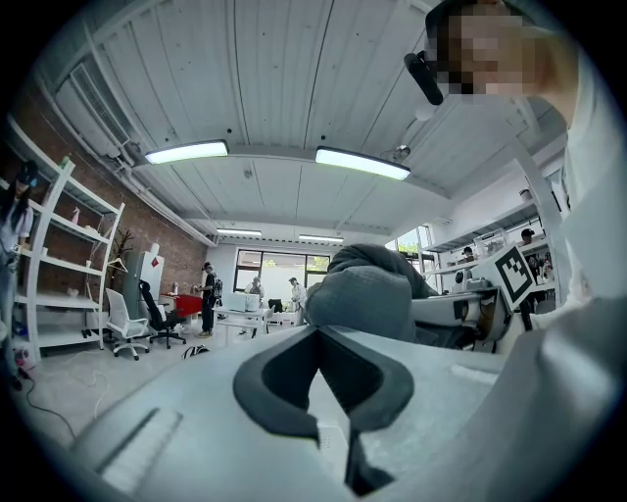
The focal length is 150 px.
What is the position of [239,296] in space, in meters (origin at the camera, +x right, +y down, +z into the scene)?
(-1.130, 0.650, 2.000)

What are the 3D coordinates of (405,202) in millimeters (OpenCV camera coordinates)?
(1820, -1030, 2696)

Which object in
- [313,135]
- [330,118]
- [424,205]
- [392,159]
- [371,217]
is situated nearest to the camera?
[330,118]

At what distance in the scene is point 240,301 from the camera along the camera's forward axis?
1980 millimetres

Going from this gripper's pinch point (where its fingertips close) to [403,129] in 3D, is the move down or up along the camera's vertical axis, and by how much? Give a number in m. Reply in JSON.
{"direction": "up", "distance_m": 1.492}

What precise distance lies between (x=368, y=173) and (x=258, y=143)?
1.64 m

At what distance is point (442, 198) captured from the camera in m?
2.26

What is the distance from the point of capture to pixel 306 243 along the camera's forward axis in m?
5.23

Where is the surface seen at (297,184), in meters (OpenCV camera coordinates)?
(-0.327, -1.176, 2.427)

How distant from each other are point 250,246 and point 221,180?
297.8 centimetres

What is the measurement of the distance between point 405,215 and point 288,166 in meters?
2.80

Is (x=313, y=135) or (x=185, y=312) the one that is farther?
(x=185, y=312)

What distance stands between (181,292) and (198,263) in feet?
3.88

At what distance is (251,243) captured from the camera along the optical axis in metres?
4.93

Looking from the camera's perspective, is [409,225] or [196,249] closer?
[409,225]

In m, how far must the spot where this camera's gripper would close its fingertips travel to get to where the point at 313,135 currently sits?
2.03

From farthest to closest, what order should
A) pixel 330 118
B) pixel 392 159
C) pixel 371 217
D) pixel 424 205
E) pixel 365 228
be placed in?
pixel 365 228 > pixel 371 217 > pixel 424 205 > pixel 392 159 > pixel 330 118

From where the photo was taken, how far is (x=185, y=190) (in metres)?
2.25

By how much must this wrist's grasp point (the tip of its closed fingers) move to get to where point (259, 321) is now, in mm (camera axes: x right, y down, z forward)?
(-835, 941, 1854)

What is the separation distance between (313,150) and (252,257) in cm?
415.3

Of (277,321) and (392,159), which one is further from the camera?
(277,321)

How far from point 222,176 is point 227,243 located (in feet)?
10.56

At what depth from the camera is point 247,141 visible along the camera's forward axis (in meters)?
1.54

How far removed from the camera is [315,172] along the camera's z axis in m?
2.13

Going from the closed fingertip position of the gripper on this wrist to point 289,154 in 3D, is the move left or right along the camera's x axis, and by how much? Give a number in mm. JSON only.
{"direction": "left", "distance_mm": 340}

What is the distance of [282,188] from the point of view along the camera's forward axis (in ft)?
8.29

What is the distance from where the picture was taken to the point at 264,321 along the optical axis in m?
2.39
